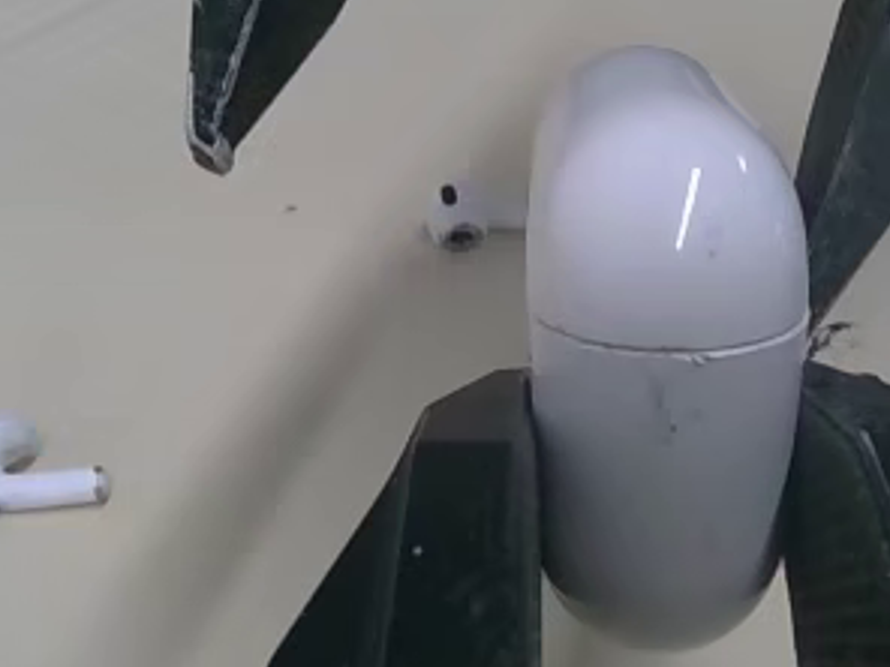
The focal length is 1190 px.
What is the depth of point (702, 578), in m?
0.08
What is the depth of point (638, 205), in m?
0.08
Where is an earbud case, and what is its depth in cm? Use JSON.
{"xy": [659, 265], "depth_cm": 7.8}
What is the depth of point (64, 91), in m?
0.35
